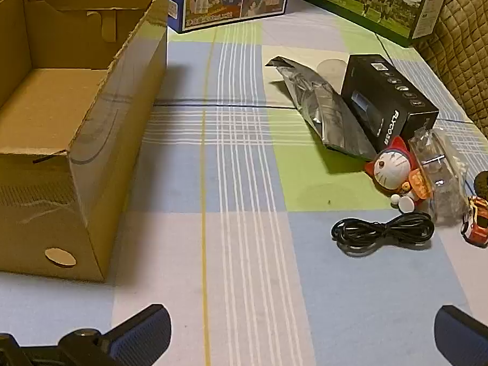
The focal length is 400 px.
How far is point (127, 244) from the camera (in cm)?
30.9
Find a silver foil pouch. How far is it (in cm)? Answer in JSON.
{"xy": [325, 107], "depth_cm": 41.4}
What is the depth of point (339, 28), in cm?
69.9
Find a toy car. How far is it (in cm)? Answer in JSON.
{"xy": [478, 220], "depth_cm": 38.6}
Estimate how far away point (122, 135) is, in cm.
30.8
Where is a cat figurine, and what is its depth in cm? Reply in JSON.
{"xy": [392, 174], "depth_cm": 38.7}
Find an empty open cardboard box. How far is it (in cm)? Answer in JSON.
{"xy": [18, 129], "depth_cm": 37.1}
